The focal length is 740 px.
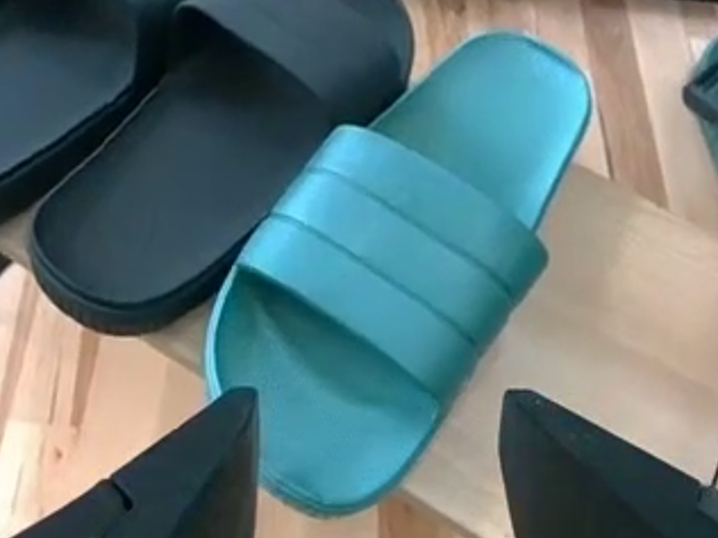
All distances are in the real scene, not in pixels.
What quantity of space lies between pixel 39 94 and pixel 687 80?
538mm

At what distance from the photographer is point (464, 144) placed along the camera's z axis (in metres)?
0.35

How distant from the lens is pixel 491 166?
34.2cm

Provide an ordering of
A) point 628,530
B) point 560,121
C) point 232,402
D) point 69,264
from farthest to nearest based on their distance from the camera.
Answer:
point 560,121 > point 69,264 > point 232,402 > point 628,530

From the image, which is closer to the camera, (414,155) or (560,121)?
(414,155)

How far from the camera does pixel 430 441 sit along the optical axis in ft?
0.89

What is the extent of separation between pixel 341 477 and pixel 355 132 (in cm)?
13.3

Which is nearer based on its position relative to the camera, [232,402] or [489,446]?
[232,402]

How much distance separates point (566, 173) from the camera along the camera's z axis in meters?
0.38

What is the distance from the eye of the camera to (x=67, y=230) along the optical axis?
290mm

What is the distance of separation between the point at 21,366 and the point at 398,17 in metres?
0.30

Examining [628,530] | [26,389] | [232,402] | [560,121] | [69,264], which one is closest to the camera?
[628,530]

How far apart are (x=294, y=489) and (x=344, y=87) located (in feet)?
0.57

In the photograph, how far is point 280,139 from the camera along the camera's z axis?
32.4 centimetres

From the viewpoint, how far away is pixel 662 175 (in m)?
0.59

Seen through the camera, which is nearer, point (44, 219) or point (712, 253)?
point (44, 219)

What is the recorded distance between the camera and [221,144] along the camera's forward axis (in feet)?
1.06

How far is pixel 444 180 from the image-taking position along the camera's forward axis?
280 millimetres

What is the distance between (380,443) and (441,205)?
9.1 cm

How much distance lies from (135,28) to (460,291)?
0.20 metres

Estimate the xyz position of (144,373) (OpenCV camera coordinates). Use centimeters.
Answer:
(-13.4, 6.5, 45.0)

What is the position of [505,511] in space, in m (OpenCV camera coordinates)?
(0.058, 0.096, 0.290)

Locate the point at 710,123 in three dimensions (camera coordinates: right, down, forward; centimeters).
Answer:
(28.1, -11.6, 60.6)
